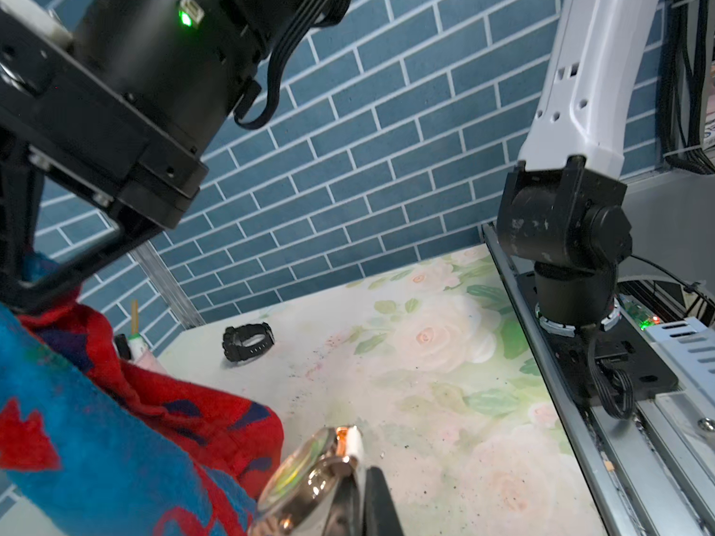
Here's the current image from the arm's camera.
The surface at 306,397 appears at a camera distance of 37.8 cm.
The photo places the cloth at 77,430 at a depth of 13.8 cm.
In this photo, of the rose-gold watch at 310,472 and the surface at 79,119, the more distant one is the surface at 79,119.
